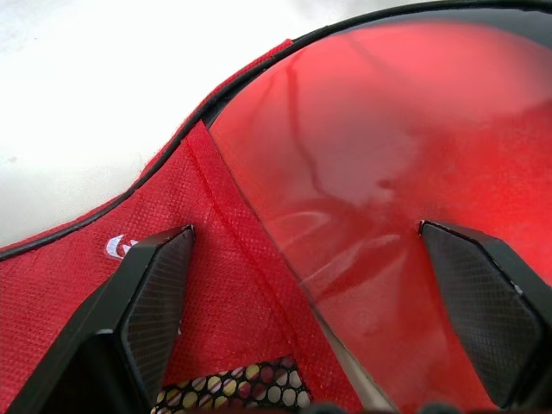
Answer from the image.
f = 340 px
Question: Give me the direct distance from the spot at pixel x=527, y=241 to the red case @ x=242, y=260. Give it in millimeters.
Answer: 86mm

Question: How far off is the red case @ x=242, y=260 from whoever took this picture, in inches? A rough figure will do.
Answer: 4in

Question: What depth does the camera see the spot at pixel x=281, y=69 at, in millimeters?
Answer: 124mm

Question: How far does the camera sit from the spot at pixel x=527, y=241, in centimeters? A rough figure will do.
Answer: 10cm

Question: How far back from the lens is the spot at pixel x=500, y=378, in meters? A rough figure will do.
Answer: 0.07m

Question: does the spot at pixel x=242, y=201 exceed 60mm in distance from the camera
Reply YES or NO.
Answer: YES

